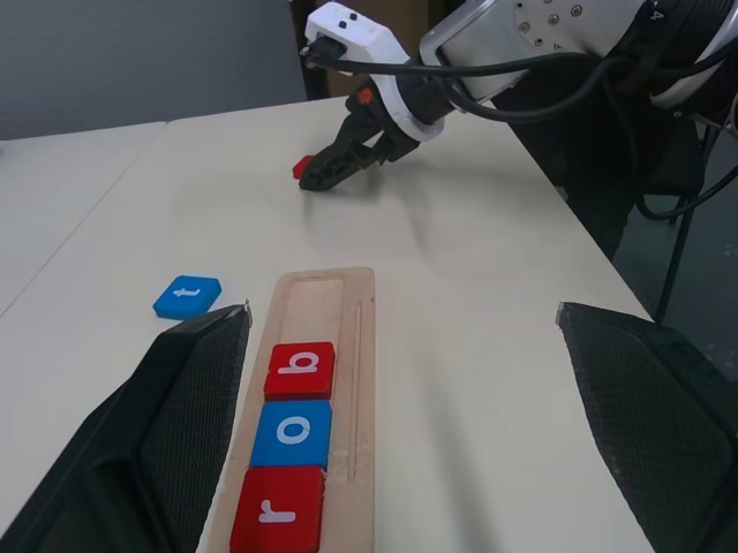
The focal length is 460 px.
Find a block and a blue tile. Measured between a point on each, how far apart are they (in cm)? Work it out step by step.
Block: pixel (293, 431), depth ≈ 20.6 cm
Blue tile: pixel (188, 298), depth ≈ 29.6 cm
Offset in the image plane ≈ 10.0 cm
Depth offset = 29.6 - 20.6 = 9.0 cm
Total distance = √(offset in the image plane² + depth offset²) = √(10.0² + 9.0²) = 13.5 cm
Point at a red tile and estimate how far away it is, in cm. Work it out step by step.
Pixel: (301, 368)
Opposite edges: (269, 371), (333, 371)
Size in the image = 333 - 269 = 64 px
Actual size ≈ 3.4 cm
Distance from the camera = focal length · actual size / size in the image = 460 · 3.4 / 64 = 24.4 cm
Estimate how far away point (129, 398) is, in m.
0.064
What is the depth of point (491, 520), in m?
0.178
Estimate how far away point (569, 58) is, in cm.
27.4
